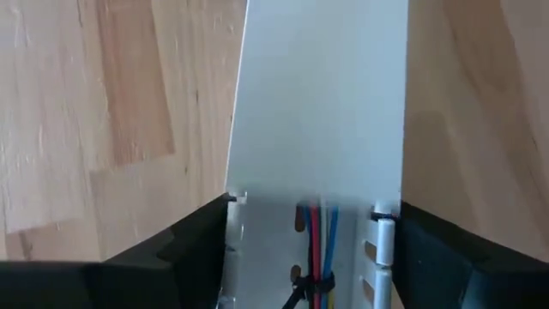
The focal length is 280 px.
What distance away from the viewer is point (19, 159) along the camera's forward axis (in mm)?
139

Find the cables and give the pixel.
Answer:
[315, 245]

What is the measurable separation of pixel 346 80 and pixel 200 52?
0.092 m

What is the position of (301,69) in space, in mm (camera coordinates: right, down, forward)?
(8, -28, 87)

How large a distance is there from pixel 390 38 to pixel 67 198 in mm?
159

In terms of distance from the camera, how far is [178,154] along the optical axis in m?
0.139

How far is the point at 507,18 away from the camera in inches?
5.85

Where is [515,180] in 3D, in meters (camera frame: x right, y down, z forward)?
(0.118, 0.012, 0.135)

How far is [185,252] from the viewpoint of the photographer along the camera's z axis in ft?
0.207

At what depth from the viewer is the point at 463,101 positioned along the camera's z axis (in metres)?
0.142

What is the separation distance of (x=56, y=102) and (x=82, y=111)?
1.5 centimetres

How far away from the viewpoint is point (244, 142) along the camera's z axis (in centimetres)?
8.4

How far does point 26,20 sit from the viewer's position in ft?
0.495

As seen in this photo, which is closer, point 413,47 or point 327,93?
point 327,93

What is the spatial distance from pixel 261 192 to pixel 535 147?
0.479ft

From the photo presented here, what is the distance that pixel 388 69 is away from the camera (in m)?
0.088
